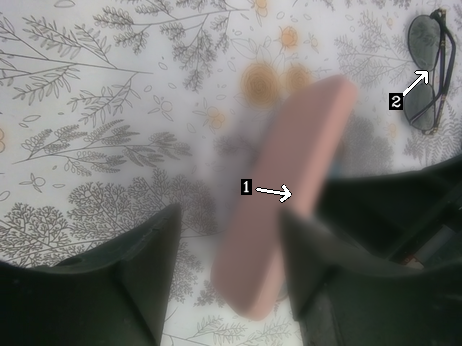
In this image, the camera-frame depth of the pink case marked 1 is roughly 167 mm.
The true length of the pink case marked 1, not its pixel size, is 157 mm.
